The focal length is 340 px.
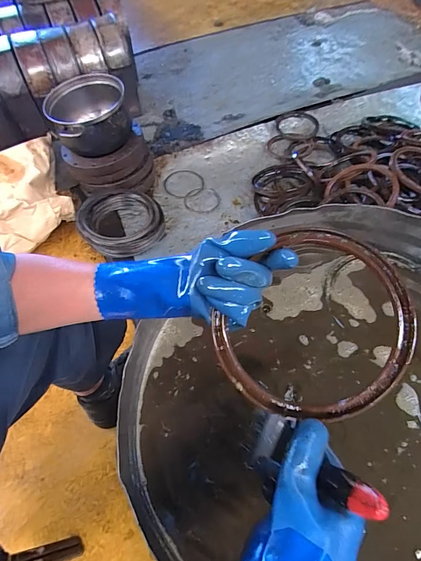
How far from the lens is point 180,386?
18.62 inches

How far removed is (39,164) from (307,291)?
2.833 ft

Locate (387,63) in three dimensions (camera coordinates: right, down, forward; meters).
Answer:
(0.783, -0.952, 1.589)

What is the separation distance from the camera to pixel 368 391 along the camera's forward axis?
0.33m

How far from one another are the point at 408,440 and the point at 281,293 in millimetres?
258

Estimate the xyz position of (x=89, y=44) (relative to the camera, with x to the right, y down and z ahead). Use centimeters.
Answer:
(-39.9, -77.2, 117.3)

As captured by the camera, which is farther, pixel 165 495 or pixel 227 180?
pixel 227 180

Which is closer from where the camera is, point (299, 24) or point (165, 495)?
point (165, 495)

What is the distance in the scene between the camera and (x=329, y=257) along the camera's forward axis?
62.4 cm

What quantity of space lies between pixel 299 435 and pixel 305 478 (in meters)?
0.04

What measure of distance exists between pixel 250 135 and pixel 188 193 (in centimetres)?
31.8

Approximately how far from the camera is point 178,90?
1.46 metres

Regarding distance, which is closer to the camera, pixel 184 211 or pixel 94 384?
pixel 94 384

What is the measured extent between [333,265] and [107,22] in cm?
120.0

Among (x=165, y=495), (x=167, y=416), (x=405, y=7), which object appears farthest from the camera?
(x=405, y=7)

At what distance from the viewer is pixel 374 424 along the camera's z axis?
1.438ft

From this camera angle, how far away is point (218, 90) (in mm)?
1417

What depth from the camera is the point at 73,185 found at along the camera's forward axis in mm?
1133

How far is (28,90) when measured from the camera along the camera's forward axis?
118.3 centimetres

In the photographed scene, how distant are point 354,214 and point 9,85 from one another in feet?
4.00

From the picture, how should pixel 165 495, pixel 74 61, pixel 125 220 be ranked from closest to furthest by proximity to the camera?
pixel 165 495
pixel 125 220
pixel 74 61

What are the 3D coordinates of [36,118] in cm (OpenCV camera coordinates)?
(-60.7, -56.0, 122.5)

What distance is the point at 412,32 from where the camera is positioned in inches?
73.36
